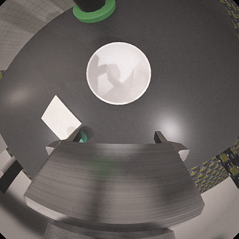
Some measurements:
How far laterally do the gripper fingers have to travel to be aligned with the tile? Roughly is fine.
It's 6 inches left.
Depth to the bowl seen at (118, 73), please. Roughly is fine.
Roughly 7 inches.
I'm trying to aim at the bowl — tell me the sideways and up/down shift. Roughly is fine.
0 inches right and 3 inches up, roughly.
